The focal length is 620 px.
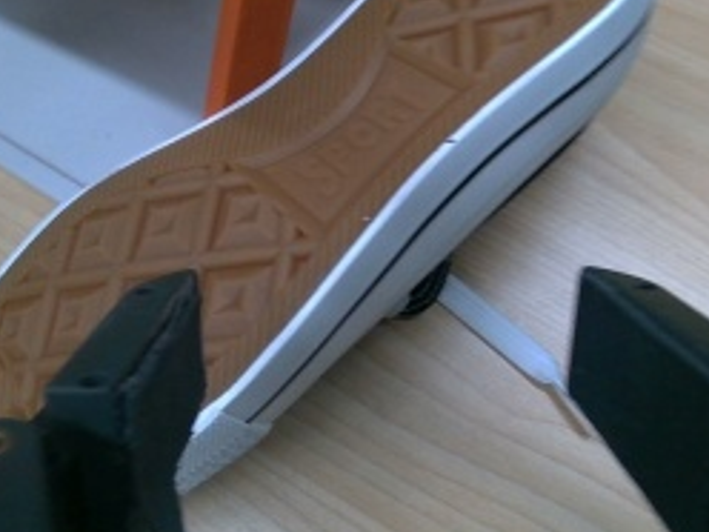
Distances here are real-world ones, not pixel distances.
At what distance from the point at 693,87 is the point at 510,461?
160 millimetres

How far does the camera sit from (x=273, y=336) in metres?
0.14

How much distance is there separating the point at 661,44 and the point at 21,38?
10.49 inches

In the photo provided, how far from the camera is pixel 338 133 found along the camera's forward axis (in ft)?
0.52

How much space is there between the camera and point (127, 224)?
0.17 m

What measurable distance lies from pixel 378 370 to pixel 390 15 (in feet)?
0.35

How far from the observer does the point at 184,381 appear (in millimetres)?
85

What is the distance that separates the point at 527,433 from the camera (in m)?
0.19

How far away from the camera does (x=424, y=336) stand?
208 millimetres

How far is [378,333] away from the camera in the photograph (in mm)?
209

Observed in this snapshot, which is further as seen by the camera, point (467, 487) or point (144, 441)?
point (467, 487)

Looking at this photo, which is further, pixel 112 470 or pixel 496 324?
pixel 496 324

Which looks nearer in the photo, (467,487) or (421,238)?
(421,238)

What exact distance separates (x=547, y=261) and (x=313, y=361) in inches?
4.10

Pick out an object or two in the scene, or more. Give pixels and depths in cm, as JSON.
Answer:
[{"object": "rack", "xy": [21, 41], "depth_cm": 26.2}, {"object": "leaning shoe", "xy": [304, 195], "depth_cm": 15.2}]

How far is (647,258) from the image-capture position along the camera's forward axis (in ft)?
0.70

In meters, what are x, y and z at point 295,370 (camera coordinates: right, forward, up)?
(-0.014, 0.147, -0.025)

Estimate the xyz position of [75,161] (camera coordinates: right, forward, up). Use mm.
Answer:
(-106, 234, 40)
